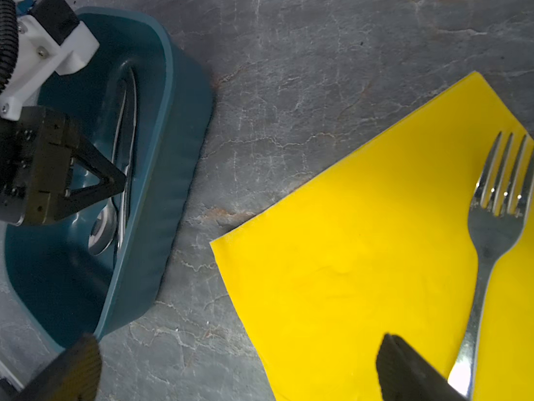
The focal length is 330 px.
right or left: where does the fork near column 493, row 240 have to go to get to the bright yellow paper napkin near column 371, row 264?
Answer:
Left
fingertips past the fork near column 493, row 240 after moving the gripper 200 mm forward?
Answer:
Yep
